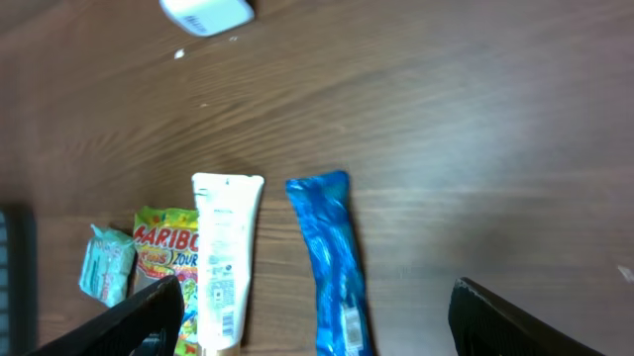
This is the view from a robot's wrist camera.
<question>Please report the left/right offset of the white tube near (228, 193) from the gripper. Roughly is fine.</question>
<answer>The left-right offset of the white tube near (228, 193) with respect to the end effector is 4 inches to the left.</answer>
<question>How far am I from the teal packet near (111, 251), measured at the fingertips? Roughly is fine.</question>
<answer>The teal packet near (111, 251) lies roughly 17 inches from the fingertips.</answer>
<question>The distance from the gripper fingertips to the crinkled blue packet near (318, 193) is what? Roughly is fine.</question>
<answer>From the end effector fingertips to the crinkled blue packet near (318, 193) it is 9 inches.</answer>
<question>How far forward is the white tube near (228, 193), measured from the fingertips along where the gripper points? Roughly is fine.</question>
<answer>For the fingertips to be even with the white tube near (228, 193), the arm must advance 10 inches.</answer>
